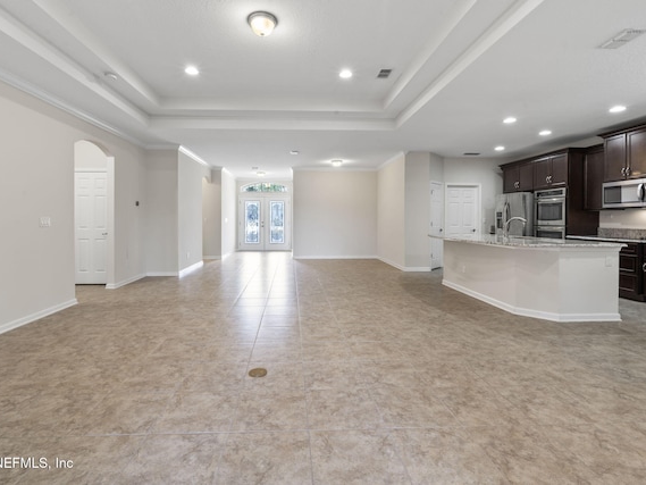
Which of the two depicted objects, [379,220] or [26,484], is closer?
[26,484]

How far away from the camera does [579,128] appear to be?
221 inches

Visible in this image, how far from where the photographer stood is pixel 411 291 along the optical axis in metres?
5.41

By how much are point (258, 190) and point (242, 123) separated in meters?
6.85

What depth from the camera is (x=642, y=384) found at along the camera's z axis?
2.40 m

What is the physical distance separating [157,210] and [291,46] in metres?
4.58

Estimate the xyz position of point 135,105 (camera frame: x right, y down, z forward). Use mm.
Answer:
(-2795, -2042, 4727)

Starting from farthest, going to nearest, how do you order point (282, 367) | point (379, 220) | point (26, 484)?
point (379, 220)
point (282, 367)
point (26, 484)

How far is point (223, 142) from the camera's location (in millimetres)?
6192

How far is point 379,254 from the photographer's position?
944 centimetres

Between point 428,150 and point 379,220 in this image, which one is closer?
point 428,150

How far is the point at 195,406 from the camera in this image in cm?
201

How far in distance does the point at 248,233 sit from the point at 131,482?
10.9 meters

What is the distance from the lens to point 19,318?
346 centimetres

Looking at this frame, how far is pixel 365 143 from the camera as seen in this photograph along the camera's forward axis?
6.44m

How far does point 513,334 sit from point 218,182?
8322mm

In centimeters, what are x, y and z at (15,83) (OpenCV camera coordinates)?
(-327, -169, 332)

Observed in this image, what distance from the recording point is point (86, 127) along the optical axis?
461 cm

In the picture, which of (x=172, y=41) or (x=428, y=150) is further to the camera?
(x=428, y=150)

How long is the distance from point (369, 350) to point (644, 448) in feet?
5.66

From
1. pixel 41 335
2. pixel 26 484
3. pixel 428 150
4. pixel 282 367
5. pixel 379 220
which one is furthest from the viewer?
pixel 379 220

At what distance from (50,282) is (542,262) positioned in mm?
5988

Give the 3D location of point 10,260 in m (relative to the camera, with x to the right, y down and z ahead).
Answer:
(-3.34, 0.20, 3.34)
